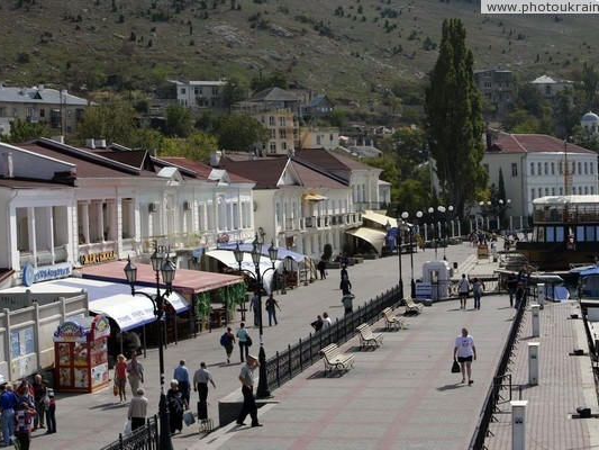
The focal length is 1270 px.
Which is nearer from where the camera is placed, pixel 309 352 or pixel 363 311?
pixel 309 352

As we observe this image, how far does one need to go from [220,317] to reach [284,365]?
1502 centimetres

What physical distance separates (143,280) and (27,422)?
17.3 m

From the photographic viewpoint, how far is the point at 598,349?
123ft

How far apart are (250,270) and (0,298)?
17.7 metres

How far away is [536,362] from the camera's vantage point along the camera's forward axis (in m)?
29.8

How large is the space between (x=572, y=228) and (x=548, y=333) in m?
36.9

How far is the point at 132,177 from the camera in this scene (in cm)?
4807

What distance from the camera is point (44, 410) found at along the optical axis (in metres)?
26.6

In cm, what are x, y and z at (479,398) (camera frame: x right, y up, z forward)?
(401, -387, 2834)

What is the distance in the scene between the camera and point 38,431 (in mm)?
26641

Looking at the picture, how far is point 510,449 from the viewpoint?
22.4 m

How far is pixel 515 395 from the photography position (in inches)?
1116

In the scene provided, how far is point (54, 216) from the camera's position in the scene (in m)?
42.7

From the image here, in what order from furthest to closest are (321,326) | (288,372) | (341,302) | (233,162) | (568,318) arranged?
(233,162)
(341,302)
(568,318)
(321,326)
(288,372)

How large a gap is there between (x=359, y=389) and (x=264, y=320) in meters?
18.2

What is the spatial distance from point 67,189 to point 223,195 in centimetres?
2033

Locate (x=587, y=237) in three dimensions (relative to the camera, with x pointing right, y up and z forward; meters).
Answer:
(17.42, -0.78, 76.96)

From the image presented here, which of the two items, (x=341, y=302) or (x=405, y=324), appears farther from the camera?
(x=341, y=302)

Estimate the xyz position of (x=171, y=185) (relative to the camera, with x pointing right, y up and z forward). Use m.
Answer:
(-5.34, 1.66, 53.06)

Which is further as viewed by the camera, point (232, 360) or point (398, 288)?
point (398, 288)

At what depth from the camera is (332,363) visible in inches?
1287

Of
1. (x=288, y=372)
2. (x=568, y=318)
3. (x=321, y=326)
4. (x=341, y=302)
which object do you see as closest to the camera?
(x=288, y=372)
